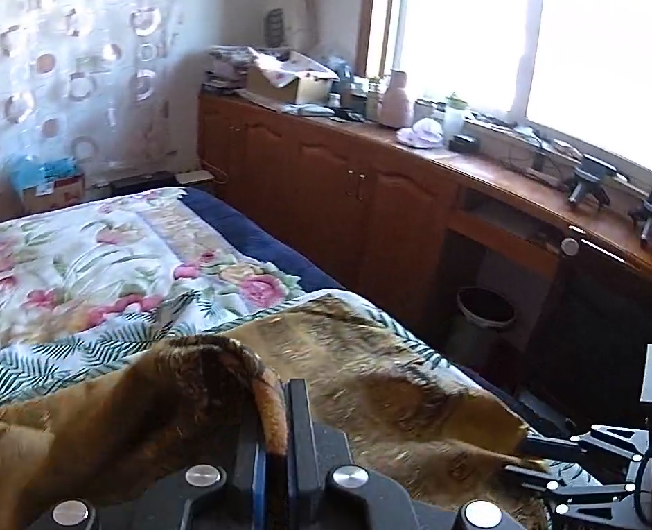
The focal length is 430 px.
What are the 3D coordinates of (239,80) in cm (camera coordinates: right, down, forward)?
(-38.1, -86.1, 183.2)

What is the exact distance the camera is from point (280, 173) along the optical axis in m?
1.778

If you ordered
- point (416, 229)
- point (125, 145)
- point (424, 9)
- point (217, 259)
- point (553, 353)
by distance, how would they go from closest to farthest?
point (553, 353) < point (217, 259) < point (416, 229) < point (424, 9) < point (125, 145)

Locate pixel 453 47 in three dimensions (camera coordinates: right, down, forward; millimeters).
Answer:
(558, -917, 1597)

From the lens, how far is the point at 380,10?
5.519 feet

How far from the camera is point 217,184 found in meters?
2.122

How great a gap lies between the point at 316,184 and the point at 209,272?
77.8cm

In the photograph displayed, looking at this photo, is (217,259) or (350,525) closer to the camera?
(350,525)

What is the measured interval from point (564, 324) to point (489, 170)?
2.430ft

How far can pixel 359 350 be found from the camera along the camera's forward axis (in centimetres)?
40.8

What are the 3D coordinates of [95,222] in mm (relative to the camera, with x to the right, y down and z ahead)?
(-670, -134, 1129)

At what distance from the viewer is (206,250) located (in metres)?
1.069

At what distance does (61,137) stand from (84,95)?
21.9 centimetres

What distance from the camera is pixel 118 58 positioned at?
160.9cm

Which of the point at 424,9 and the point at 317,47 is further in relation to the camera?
the point at 317,47

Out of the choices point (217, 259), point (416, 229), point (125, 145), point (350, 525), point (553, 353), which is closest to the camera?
point (350, 525)

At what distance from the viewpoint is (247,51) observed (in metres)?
1.769

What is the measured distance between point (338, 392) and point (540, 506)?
195 mm

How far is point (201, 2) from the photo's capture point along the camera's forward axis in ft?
5.801

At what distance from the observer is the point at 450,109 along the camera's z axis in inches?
59.02

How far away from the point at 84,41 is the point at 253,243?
4.228 ft

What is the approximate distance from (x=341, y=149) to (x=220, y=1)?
1.130m

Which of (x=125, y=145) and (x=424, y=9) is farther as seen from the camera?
(x=125, y=145)
